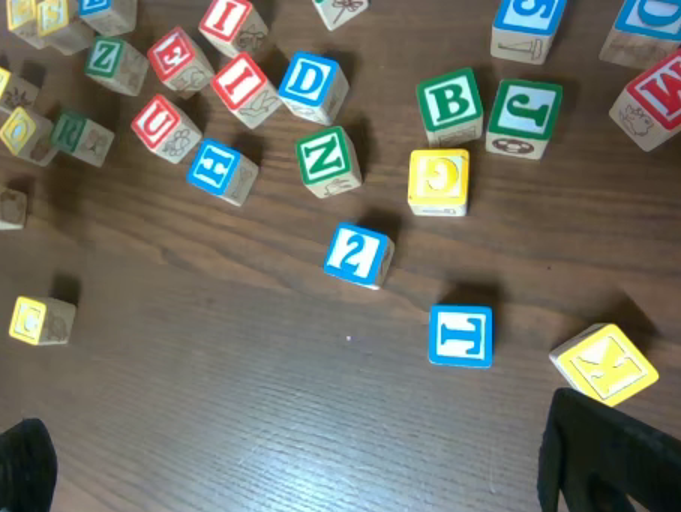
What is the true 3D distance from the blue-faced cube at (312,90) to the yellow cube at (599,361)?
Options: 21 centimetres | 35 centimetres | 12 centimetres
21 centimetres
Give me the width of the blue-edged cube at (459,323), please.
3 centimetres
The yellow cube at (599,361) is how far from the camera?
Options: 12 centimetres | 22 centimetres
22 centimetres
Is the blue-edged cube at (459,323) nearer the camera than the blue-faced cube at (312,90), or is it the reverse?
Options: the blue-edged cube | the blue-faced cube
the blue-edged cube
